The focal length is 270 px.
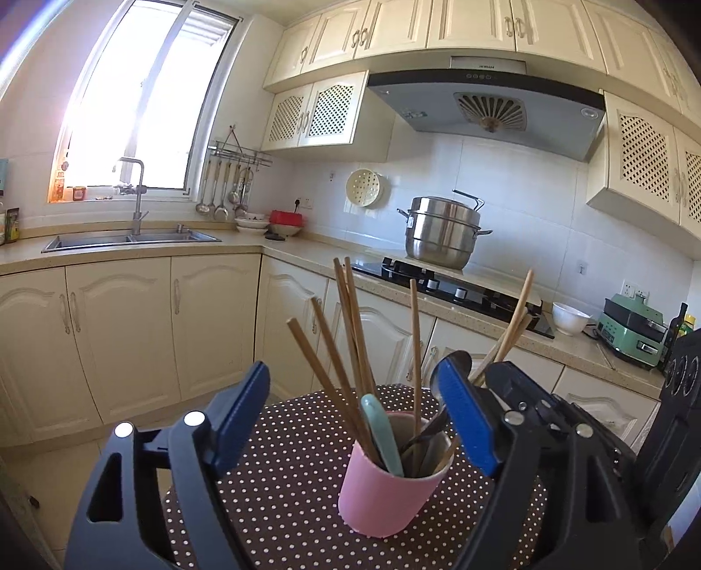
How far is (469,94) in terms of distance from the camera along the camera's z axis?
2.422ft

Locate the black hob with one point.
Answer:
(451, 290)

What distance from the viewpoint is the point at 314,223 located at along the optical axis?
1718 millimetres

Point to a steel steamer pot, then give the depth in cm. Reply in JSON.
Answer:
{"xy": [443, 233], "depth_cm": 89.4}

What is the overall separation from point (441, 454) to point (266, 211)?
1.79m

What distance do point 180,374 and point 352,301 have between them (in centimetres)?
110.6

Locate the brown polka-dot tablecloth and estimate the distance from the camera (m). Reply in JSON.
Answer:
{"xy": [285, 465], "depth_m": 0.245}

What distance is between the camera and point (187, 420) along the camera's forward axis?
0.222 ft

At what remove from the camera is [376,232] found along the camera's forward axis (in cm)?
146.9

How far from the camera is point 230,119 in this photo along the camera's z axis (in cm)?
124.2

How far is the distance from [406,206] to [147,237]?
1.28m

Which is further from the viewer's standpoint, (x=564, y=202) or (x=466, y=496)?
(x=564, y=202)

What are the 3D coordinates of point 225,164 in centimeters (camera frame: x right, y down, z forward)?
(-75.5, -76.9, 134.8)

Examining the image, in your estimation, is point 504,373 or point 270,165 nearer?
point 504,373

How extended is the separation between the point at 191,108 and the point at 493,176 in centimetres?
170.0

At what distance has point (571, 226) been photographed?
867 mm

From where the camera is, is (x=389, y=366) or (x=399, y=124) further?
(x=399, y=124)

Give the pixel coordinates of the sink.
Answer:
(127, 239)

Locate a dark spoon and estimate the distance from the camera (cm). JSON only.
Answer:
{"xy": [432, 432], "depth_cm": 16.9}

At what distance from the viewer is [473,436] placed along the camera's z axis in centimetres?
7.7

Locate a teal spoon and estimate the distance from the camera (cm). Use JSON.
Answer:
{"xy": [381, 434], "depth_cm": 13.7}

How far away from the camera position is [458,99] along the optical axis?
80.3 centimetres

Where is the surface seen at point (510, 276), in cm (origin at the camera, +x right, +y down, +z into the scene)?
(71.6, -7.9, 107.4)
